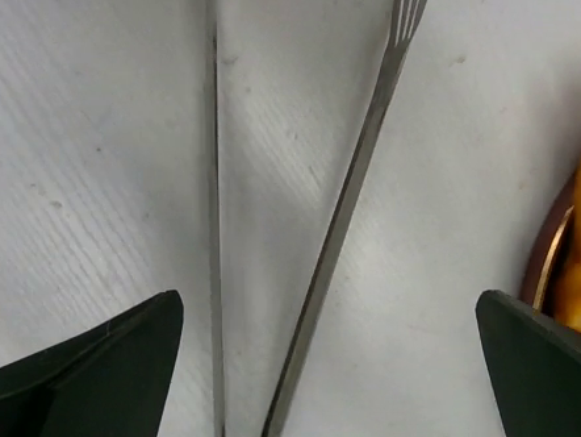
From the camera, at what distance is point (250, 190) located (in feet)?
0.775

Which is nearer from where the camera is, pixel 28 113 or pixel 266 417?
pixel 28 113

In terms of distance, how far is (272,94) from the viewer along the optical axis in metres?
0.233

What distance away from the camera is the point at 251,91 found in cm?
23.2

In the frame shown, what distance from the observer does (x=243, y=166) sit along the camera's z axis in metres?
0.235

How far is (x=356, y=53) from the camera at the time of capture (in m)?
0.237

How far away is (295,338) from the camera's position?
0.810ft

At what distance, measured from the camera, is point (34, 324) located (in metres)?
0.228

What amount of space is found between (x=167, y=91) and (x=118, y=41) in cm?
2.8

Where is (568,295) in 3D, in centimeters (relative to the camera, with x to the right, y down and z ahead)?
(13.0, 3.6, 23.1)

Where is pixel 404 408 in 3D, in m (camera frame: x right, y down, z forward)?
(0.058, 0.097, 0.261)

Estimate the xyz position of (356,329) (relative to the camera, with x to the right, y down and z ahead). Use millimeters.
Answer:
(33, 54, 252)

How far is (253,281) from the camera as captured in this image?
0.241m

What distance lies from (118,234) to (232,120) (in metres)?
0.070

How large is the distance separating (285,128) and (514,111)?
0.117 m

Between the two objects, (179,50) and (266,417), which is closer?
(179,50)

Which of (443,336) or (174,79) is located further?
(443,336)

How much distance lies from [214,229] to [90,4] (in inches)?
4.18

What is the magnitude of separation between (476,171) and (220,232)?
12.9 centimetres

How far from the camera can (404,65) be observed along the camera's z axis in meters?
0.242
